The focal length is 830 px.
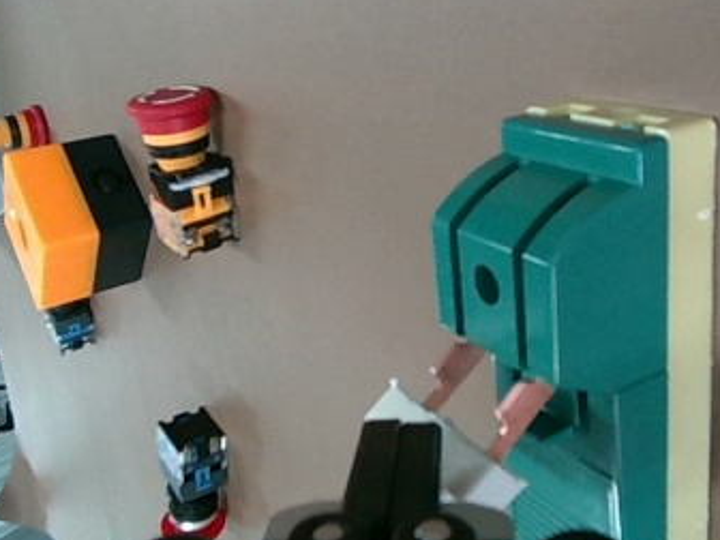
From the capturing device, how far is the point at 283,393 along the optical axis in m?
0.417

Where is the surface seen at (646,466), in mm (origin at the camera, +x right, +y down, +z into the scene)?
(63, 43, 181)

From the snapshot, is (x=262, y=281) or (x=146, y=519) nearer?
(x=262, y=281)

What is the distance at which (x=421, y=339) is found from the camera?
11.59 inches

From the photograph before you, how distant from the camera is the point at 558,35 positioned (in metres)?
0.197

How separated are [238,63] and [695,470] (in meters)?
0.250

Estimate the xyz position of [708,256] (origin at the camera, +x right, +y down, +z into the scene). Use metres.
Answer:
(0.076, -0.003, 0.175)

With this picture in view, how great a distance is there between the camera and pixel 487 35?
0.219 m

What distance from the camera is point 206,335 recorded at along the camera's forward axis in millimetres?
492

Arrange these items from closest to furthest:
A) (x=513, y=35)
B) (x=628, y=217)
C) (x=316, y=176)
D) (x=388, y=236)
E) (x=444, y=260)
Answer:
(x=628, y=217)
(x=444, y=260)
(x=513, y=35)
(x=388, y=236)
(x=316, y=176)

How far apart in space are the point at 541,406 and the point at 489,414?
90mm

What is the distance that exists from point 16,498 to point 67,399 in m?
0.532

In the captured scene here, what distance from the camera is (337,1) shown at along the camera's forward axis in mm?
277

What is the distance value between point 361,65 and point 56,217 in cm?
29.0

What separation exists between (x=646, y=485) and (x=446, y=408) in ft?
0.377

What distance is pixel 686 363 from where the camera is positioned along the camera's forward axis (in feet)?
0.590

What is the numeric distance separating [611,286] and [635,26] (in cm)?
6.1

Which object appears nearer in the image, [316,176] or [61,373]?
[316,176]

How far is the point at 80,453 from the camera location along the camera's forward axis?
962 mm

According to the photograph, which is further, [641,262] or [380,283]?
[380,283]

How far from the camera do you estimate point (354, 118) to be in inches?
11.39

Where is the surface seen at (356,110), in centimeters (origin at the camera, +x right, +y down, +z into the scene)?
(-0.1, -5.6, 28.6)

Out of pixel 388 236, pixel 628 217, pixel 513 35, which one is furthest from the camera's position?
pixel 388 236
